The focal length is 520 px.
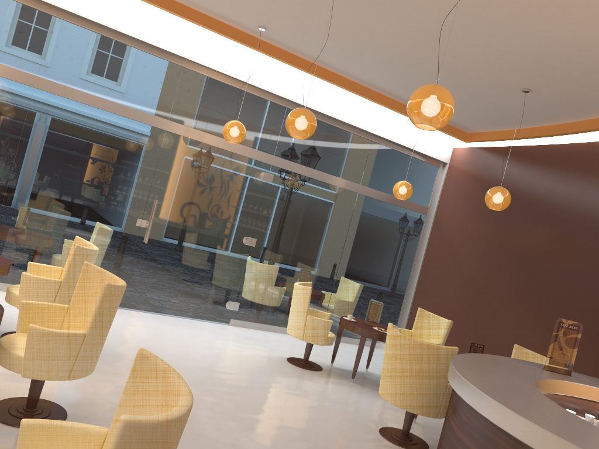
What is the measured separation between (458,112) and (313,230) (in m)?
2.86

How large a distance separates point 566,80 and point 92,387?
566cm

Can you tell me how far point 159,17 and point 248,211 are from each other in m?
2.90

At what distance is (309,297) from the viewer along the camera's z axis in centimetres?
634

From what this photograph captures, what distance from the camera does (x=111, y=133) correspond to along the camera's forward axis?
22.1ft

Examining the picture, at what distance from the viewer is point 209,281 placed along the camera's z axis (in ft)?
24.8

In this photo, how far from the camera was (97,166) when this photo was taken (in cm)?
669

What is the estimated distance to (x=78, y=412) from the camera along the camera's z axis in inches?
145

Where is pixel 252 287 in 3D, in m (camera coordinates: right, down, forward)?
(-0.71, 0.96, 7.91)

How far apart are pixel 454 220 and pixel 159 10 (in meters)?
5.65

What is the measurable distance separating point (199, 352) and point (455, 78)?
4.57 m

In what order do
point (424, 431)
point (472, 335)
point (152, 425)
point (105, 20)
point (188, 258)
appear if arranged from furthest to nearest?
point (472, 335)
point (188, 258)
point (105, 20)
point (424, 431)
point (152, 425)

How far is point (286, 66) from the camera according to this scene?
24.4 ft

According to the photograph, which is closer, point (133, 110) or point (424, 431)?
point (424, 431)

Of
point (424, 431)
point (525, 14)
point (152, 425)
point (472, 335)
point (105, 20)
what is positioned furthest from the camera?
point (472, 335)

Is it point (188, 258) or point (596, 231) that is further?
point (188, 258)

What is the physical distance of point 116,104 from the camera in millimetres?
6705

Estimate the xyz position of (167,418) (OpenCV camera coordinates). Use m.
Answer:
(-0.40, 0.59, 1.58)

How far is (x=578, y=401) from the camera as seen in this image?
13.0 feet

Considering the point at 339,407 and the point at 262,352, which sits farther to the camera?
the point at 262,352

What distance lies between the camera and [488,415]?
2.51 meters

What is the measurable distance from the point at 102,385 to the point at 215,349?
82.0 inches

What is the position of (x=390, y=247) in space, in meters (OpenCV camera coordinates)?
(1.59, 0.40, 9.04)
